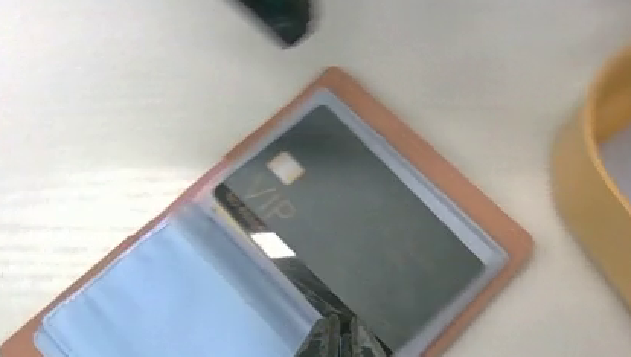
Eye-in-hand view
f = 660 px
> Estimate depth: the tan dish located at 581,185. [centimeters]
21.7 cm
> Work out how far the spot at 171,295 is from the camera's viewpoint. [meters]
0.226 m
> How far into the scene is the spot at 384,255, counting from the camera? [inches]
9.0 in
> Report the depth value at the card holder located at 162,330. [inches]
8.7 in
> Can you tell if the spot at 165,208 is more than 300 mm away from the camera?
nope
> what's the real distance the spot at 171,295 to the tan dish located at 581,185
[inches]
5.7 in
